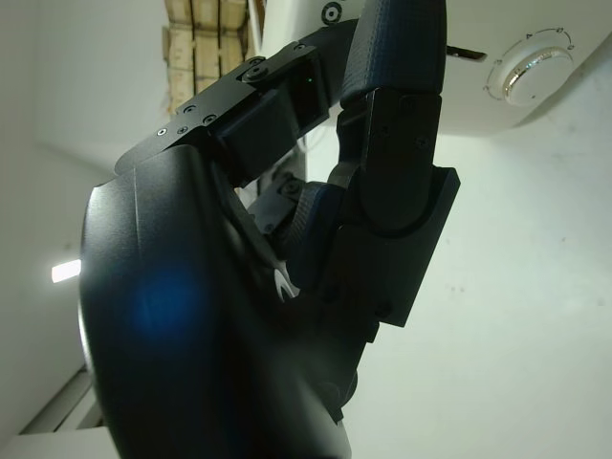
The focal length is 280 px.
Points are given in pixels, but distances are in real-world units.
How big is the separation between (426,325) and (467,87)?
22.2 cm

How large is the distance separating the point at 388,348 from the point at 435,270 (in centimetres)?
13.9

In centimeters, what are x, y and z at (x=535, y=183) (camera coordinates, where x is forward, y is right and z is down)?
(18.2, 15.3, -2.5)

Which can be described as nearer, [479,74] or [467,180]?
[479,74]

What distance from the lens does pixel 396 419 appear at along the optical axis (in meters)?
0.34

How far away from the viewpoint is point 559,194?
0.554 ft

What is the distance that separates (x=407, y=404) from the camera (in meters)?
0.32

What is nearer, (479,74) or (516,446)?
(479,74)

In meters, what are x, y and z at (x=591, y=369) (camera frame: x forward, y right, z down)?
(0.153, 0.164, 0.083)

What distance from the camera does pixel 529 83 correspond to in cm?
13.5

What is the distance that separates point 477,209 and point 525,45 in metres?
0.12

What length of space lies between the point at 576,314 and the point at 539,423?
3.15 inches

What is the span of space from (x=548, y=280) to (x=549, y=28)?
0.466ft

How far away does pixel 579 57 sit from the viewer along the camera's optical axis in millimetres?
136

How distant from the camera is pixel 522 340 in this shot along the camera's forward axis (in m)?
0.19

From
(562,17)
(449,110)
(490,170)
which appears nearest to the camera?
(562,17)

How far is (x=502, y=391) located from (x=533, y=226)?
124 mm

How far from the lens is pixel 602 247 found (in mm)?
149

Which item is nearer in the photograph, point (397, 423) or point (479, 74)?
point (479, 74)

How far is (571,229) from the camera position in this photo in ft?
0.54

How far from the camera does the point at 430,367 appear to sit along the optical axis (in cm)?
27.9

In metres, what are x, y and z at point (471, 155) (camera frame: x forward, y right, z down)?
(0.229, 0.140, -0.054)

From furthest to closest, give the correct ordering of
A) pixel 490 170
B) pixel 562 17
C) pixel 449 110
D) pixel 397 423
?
pixel 397 423, pixel 490 170, pixel 449 110, pixel 562 17
